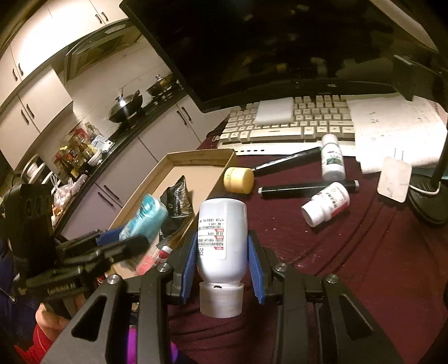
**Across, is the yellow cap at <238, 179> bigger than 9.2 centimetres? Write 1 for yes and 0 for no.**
0

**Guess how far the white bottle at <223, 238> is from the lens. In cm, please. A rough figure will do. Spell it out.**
ten centimetres

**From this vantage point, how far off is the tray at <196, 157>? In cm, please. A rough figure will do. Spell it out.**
thirty-seven centimetres

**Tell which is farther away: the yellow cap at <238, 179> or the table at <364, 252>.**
the yellow cap

